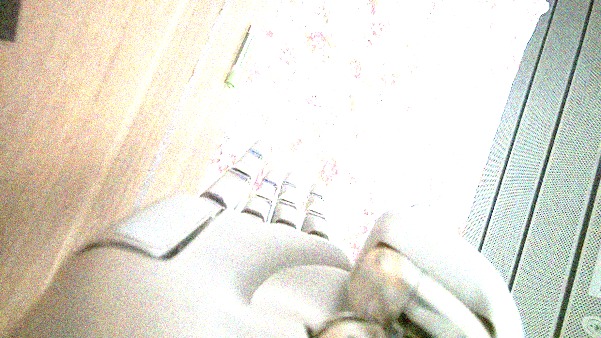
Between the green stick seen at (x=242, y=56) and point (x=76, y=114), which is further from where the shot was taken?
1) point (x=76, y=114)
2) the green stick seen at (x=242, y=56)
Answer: 2
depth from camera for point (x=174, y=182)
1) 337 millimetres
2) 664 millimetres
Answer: 1
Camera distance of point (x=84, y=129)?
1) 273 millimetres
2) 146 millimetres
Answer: 2
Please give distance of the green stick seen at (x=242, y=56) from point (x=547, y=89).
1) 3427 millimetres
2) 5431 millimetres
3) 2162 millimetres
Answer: 3
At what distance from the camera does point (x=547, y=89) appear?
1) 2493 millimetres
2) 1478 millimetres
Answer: 2
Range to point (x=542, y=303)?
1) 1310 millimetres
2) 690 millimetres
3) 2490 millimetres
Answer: 1
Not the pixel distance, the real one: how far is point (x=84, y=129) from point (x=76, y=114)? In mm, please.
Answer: 13 millimetres.
